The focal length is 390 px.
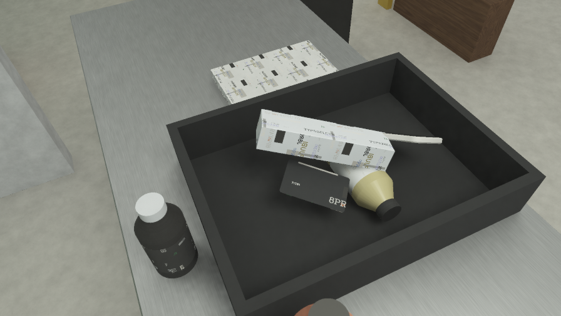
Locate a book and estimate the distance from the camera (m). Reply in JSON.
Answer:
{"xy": [271, 71], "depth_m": 0.731}

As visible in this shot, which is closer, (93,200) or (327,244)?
(327,244)

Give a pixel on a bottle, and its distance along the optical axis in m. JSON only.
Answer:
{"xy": [164, 236], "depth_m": 0.422}

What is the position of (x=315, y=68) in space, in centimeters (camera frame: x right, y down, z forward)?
(6.5, -16.7, 73.2)

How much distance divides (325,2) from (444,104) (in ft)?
5.400

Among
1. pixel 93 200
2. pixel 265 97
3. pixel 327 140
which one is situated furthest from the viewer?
pixel 93 200

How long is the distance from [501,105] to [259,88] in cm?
175.8

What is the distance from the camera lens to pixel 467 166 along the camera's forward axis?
0.579 m

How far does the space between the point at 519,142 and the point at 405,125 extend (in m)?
1.497

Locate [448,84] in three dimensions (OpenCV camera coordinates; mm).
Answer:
(917, -401, 2130)

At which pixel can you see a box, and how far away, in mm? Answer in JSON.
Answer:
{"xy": [322, 140], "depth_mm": 480}

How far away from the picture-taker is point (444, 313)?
0.445 metres

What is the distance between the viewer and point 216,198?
560mm

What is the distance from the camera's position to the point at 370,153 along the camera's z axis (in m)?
0.495

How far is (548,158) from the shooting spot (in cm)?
175.6

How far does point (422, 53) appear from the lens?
2.330 meters

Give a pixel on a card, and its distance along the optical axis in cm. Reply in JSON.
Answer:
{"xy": [315, 185], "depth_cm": 50.5}

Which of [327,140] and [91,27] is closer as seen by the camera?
[327,140]

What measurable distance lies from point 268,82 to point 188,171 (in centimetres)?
27.6

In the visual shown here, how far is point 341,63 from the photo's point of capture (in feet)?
2.529

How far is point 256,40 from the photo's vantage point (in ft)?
2.747
